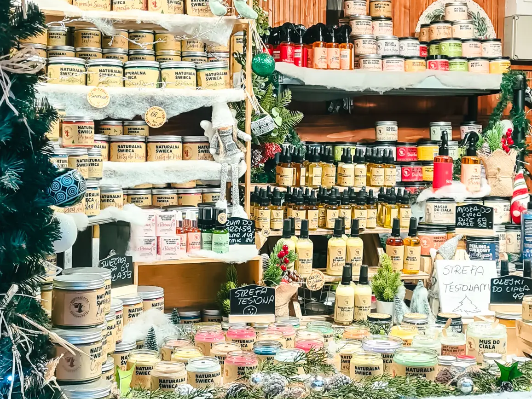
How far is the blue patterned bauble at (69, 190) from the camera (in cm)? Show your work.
Edge pixels: (47, 189), (86, 189)
Physical size ≈ 7.1 cm
Size in the image = 86 − 47 = 39 px
Focal length ≈ 770 px
Depth = focal length × physical size ÷ size in the image = 770 × 7.1 ÷ 39 = 140.2 cm
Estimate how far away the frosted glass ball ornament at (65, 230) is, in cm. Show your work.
Edge pixels: (64, 213), (63, 252)
Physical size ≈ 8.0 cm
Size in the image = √((64 − 63)² + (252 − 213)²) = 39 px
Depth = focal length × physical size ÷ size in the image = 770 × 8.0 ÷ 39 = 157.9 cm
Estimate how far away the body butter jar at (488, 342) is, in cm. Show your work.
Edge pixels: (479, 319), (479, 363)
Physical size ≈ 13.5 cm
Size in the image = 363 − 319 = 44 px
Depth = focal length × physical size ÷ size in the image = 770 × 13.5 ÷ 44 = 236.2 cm
